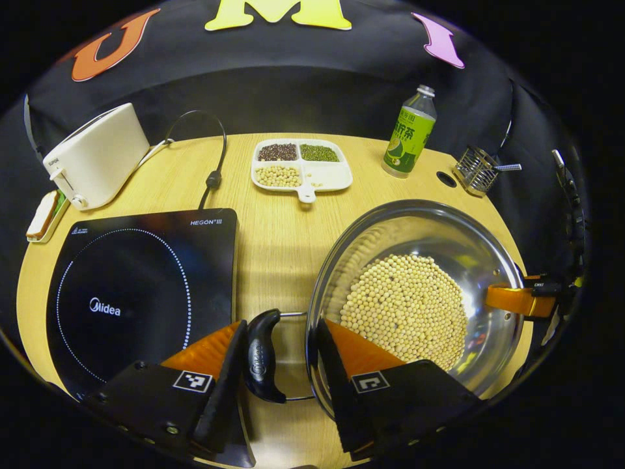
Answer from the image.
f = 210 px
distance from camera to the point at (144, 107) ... 29.5 cm
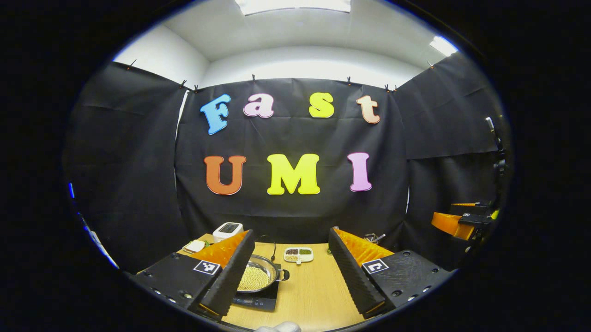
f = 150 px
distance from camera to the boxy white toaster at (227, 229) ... 68.6 cm
